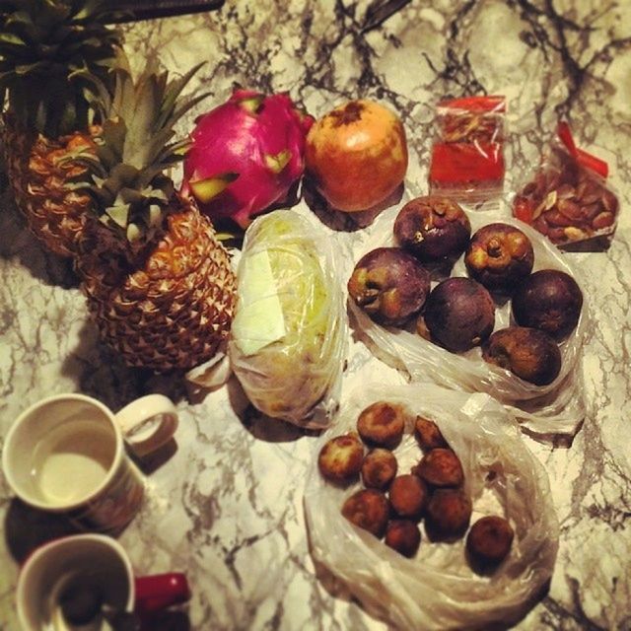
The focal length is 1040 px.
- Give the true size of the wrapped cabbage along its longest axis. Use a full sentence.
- Based on the photo, the length of the wrapped cabbage is estimated at 17.4 cm.
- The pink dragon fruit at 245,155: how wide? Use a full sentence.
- The span of the pink dragon fruit at 245,155 from edge to edge is 9.9 cm.
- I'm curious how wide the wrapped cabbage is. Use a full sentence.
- The real-world width of the wrapped cabbage is close to 9.2 cm.
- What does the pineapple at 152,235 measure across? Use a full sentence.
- For the pineapple at 152,235, the width is 9.7 cm.
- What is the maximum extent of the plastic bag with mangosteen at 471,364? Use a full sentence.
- The true length of the plastic bag with mangosteen at 471,364, not its pixel size, is 23.1 cm.
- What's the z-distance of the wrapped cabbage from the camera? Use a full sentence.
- The distance from the camera to the wrapped cabbage is 83.7 cm.
